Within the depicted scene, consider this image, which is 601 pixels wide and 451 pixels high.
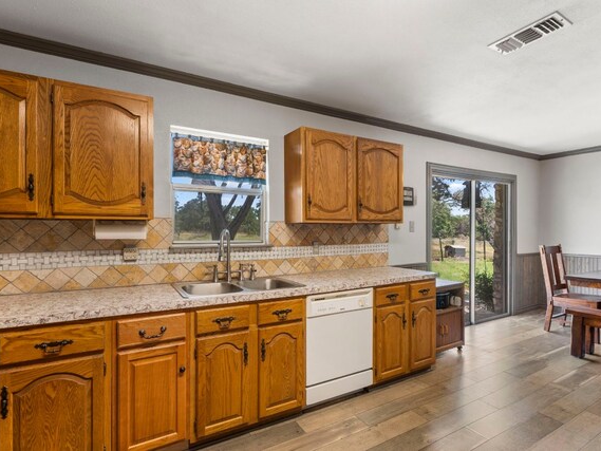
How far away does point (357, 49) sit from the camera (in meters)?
2.34

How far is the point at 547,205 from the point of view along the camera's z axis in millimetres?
5617

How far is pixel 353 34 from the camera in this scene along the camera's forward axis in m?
2.16

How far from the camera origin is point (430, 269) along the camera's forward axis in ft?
14.1

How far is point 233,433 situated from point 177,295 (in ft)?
3.16

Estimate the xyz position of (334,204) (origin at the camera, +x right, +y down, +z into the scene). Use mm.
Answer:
(293, -184, 3053)

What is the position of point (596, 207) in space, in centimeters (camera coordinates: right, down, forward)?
(429, -26, 509)

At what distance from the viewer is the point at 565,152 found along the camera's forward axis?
5383 mm

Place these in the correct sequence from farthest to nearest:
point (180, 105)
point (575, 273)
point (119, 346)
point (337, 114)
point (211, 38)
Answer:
point (575, 273)
point (337, 114)
point (180, 105)
point (211, 38)
point (119, 346)

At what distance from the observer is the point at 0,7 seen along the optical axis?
1.90 m

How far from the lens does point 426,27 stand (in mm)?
2084

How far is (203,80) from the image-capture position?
2.76m

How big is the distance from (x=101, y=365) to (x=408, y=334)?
231 centimetres

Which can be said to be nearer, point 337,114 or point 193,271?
point 193,271

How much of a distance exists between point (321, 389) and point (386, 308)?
0.81 meters

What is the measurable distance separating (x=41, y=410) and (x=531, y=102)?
4.34 metres

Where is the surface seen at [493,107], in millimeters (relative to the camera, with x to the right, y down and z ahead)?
(1902, -1164, 3455)

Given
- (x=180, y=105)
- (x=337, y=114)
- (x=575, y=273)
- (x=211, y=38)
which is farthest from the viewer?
(x=575, y=273)

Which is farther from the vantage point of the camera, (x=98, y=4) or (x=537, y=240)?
(x=537, y=240)

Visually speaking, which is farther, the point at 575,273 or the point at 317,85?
the point at 575,273

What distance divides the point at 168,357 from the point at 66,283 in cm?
91

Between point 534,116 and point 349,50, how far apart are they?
2563 mm

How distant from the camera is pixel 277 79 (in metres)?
2.81
